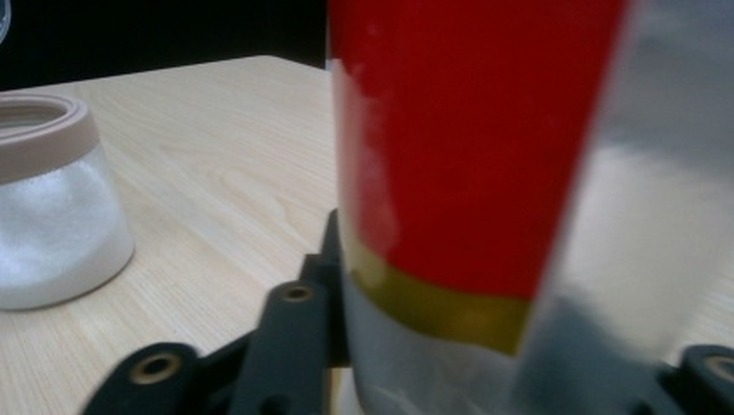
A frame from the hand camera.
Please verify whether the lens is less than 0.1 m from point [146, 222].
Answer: no
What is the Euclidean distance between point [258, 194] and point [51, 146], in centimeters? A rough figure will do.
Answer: approx. 14 cm
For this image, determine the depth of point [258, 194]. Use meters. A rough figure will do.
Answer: approx. 0.30 m
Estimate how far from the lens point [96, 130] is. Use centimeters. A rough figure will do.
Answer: approx. 20 cm
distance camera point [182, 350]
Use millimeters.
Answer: approx. 61 mm
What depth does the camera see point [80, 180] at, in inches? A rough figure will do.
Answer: approx. 7 in
